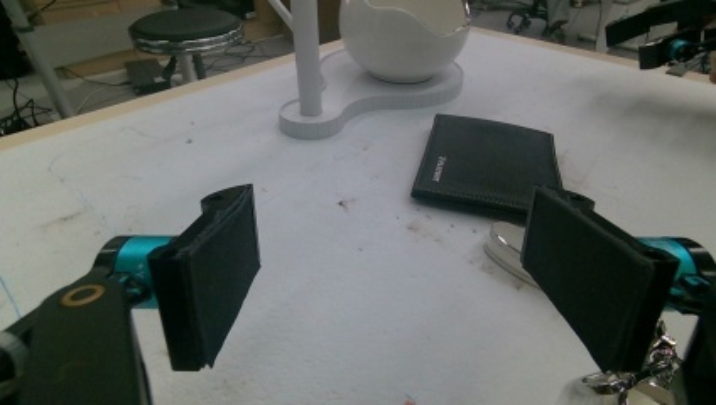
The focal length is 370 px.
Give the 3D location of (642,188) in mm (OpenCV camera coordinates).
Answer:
(216, -11, 276)

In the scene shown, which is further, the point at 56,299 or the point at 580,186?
the point at 580,186

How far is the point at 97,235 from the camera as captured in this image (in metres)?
0.223

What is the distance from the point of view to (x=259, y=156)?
296 mm

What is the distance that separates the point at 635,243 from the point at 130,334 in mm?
91

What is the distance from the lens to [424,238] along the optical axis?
0.228m

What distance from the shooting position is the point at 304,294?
193mm

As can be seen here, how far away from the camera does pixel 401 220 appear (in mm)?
240

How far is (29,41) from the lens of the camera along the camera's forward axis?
1284 millimetres

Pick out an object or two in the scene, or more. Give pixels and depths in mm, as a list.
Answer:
- wallet (488, 166): 266 mm

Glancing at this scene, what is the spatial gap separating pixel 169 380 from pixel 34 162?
9.32 inches

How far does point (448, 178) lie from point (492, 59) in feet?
1.074

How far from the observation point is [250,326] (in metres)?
0.178

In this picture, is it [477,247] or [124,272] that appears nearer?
[124,272]

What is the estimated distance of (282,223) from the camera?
0.234 metres

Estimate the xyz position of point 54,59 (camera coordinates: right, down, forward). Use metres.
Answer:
(-1.164, -0.549, 1.395)

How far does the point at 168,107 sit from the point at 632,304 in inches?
15.58

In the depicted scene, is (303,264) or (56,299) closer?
(56,299)
